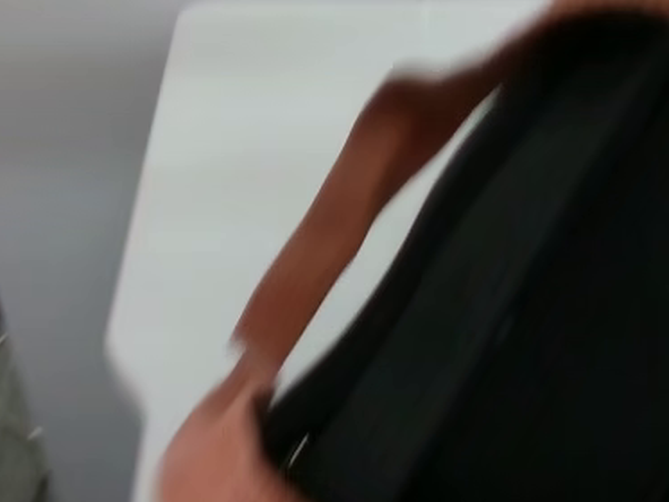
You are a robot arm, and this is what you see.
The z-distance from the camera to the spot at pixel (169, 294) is 0.542 meters.
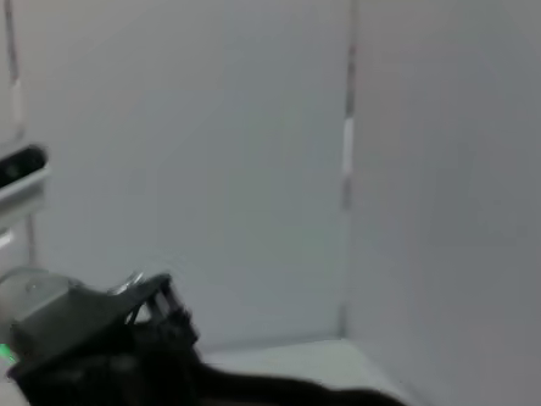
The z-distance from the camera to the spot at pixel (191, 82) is 0.865 meters.
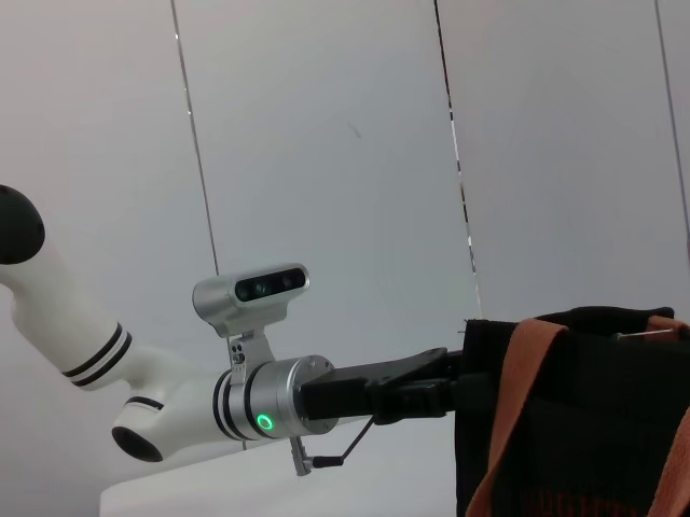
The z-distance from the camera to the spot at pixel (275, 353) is 0.925 meters.
